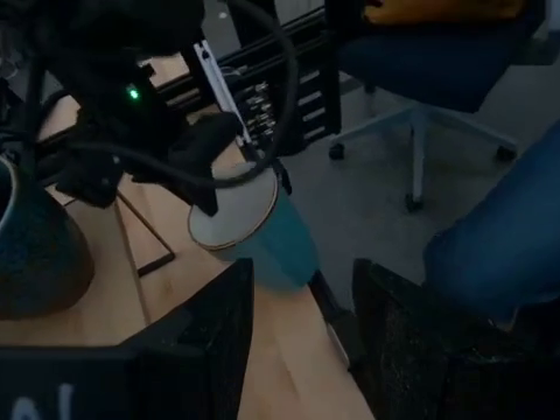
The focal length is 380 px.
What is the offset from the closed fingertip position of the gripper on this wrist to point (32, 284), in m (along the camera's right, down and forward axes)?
(-0.174, 0.029, 0.138)

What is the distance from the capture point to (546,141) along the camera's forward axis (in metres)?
0.574

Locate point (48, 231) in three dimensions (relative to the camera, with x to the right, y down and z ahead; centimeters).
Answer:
(-15.1, 1.4, 24.3)

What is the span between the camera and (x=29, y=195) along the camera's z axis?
23.3 centimetres

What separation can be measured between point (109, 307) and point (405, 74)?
95.9 cm

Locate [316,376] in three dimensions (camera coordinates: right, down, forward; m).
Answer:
(0.038, 0.170, 0.384)

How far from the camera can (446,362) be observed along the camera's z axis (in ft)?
0.201

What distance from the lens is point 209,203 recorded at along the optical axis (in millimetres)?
342

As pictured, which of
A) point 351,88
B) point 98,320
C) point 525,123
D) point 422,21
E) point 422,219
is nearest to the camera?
point 98,320

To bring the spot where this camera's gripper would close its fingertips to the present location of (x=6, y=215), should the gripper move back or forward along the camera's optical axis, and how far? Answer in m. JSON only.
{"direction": "forward", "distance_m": 0.108}

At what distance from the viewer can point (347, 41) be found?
63.5 cm

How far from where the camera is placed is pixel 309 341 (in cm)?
40.4

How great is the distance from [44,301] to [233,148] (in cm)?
34.6

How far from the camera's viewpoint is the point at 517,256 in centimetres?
53.9

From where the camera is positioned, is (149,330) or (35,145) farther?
(35,145)

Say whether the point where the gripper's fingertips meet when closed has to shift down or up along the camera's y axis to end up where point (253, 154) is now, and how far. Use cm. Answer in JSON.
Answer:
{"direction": "up", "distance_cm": 10.0}

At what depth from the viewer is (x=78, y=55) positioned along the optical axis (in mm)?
262

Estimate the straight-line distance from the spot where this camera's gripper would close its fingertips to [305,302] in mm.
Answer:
328

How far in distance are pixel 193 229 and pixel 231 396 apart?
11.35 inches

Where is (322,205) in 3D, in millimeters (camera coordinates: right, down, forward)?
(165, -16, 1477)

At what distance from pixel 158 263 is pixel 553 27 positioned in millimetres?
887

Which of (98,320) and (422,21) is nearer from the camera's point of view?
(98,320)

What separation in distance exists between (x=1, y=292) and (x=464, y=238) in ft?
1.929

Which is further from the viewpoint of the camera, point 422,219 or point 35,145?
point 422,219

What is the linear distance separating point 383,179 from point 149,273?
117.5cm

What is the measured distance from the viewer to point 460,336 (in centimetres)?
6.4

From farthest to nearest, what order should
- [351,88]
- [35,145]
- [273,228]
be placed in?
[351,88] → [35,145] → [273,228]
